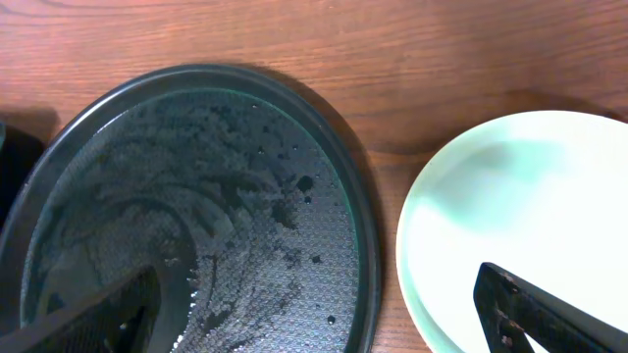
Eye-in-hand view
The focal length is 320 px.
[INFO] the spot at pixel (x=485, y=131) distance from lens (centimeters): 21.3
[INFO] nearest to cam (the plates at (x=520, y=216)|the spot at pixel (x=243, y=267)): plates at (x=520, y=216)
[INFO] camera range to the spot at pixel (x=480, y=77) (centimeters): 25.3
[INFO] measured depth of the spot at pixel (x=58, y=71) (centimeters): 38.0
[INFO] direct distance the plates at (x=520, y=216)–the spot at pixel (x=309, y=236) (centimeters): 15.1
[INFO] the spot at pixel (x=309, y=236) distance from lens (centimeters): 25.3
